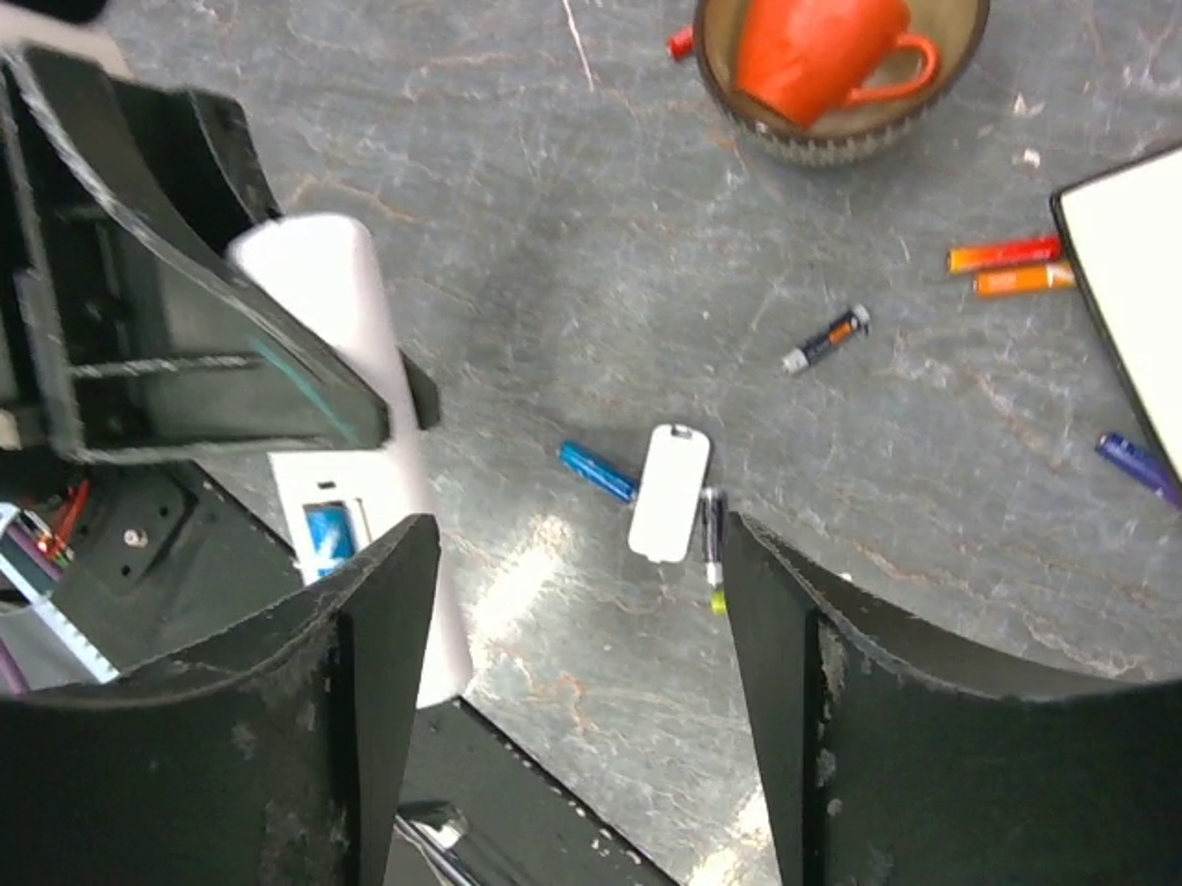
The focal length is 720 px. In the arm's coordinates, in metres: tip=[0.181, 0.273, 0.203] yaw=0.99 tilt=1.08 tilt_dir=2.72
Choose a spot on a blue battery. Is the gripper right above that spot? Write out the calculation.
Blue battery: at (329, 525)
Going straight down, the gripper lands at: (694, 553)
Gap right in the image ≈ -0.080 m
Gap up in the image ≈ 0.005 m
Image right, in the arm's axes = (cos(yaw), sin(yaw)) = (cos(0.99), sin(0.99)) = (0.549, 0.836)
Image up, in the arm's axes = (-sin(yaw), cos(yaw)) = (-0.836, 0.549)
Move = gap right × image right + gap up × image up = -0.080 × (0.549, 0.836) + 0.005 × (-0.836, 0.549) = (-0.048, -0.064) m
Target = tip + move = (0.181, 0.273) + (-0.048, -0.064) = (0.133, 0.209) m
Distance to move = √((-0.048)² + (-0.064)²) = 0.080 m
Lined up (within 0.02 m)? 0.080 ≥ 0.02, so no
